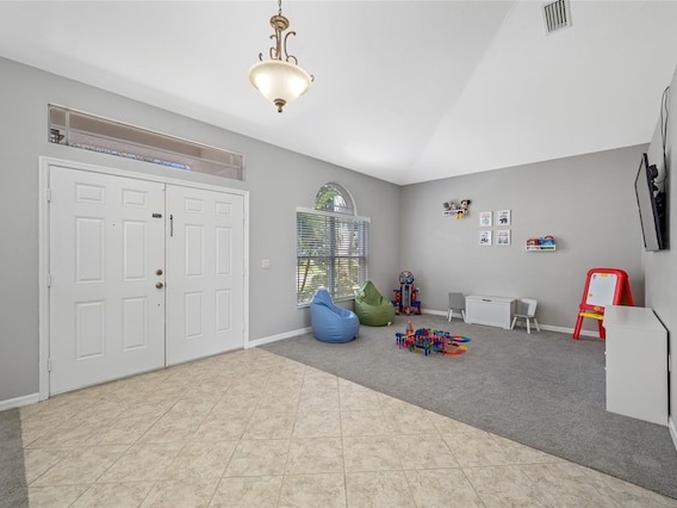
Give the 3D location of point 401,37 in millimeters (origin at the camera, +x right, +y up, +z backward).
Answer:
(615, 2105, -3026)

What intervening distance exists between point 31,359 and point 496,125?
235 inches

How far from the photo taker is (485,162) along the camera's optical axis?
18.2 feet

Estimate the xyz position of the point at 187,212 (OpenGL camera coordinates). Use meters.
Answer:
(-1.77, 0.49, -3.73)

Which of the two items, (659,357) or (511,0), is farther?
(511,0)

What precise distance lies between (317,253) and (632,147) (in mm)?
5007

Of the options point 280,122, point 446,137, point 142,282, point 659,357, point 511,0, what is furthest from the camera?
point 446,137

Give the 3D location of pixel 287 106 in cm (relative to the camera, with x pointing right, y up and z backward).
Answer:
(-60, 177, -378)

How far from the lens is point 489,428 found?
2.27 meters

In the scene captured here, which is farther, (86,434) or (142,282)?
(142,282)

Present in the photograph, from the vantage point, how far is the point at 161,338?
139 inches

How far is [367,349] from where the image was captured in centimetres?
414

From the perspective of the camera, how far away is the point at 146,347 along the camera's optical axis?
11.2ft

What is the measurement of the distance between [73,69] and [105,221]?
1355mm

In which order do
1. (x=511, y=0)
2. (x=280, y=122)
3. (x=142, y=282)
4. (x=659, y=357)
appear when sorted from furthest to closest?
1. (x=280, y=122)
2. (x=142, y=282)
3. (x=511, y=0)
4. (x=659, y=357)

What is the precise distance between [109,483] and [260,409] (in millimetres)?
1039

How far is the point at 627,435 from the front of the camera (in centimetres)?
214

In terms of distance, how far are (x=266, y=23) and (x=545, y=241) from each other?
5.09 meters

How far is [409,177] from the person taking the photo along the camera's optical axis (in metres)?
6.55

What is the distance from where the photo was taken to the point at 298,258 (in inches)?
199

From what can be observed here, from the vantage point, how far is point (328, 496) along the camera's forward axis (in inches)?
65.7

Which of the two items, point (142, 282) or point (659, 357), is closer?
point (659, 357)

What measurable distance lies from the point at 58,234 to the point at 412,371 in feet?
12.1
